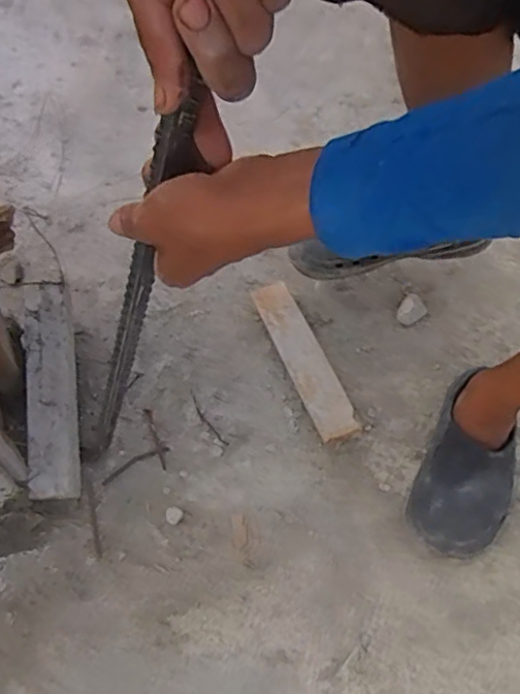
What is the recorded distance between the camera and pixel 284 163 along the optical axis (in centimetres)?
32.0

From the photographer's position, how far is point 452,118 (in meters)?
0.26

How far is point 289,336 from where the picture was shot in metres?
0.88

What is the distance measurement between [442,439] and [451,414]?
0.04 meters

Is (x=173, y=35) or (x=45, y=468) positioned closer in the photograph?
(x=173, y=35)

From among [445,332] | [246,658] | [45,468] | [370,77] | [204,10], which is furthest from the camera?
[370,77]

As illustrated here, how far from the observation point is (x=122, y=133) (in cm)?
112.3

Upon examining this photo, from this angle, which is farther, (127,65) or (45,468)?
(127,65)

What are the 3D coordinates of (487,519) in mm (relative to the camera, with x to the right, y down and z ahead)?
(271, 207, 736)

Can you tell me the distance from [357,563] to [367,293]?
16.15 inches

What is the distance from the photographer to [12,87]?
121.8cm

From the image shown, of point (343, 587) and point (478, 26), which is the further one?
point (343, 587)

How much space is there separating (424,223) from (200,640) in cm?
57.9

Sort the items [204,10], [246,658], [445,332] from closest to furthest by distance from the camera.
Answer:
[204,10] → [246,658] → [445,332]

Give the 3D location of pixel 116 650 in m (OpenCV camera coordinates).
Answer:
(-0.164, 0.346, 0.674)

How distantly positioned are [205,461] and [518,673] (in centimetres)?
43.7

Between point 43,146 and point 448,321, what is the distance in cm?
77.9

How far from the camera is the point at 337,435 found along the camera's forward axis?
79.9 cm

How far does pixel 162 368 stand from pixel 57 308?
0.17 meters

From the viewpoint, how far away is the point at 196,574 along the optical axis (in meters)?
0.72

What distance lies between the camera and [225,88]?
0.30 metres

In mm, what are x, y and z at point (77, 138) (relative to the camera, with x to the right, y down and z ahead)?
(-333, -377, 1133)

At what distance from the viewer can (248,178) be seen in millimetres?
325
